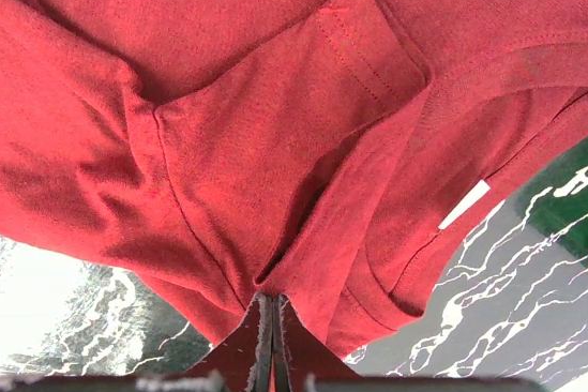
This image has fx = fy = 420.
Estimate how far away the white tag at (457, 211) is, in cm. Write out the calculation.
Real span ≈ 3.3 cm
Endpoints: (441, 228), (485, 184)
Span in the image = √((485 - 441)² + (228 - 184)²) = 62 px
Depth = focal length · real span / span in the image = 420 · 3.3 / 62 = 22.4 cm
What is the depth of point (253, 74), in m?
0.178
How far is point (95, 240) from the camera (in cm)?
19.3
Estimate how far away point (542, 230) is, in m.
0.263
